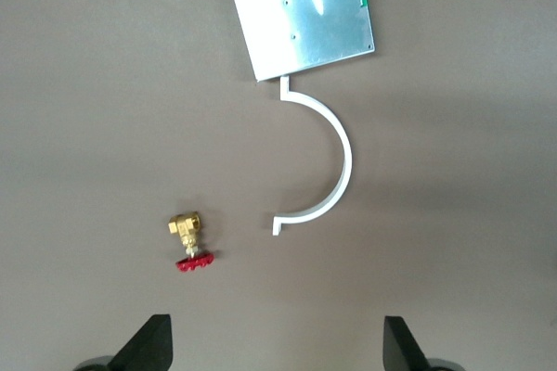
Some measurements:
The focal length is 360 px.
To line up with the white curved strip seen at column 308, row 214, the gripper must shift right.
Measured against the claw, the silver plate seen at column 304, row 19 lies right.
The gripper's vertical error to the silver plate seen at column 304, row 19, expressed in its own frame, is 229 mm up.
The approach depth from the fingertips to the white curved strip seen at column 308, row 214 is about 300 mm.
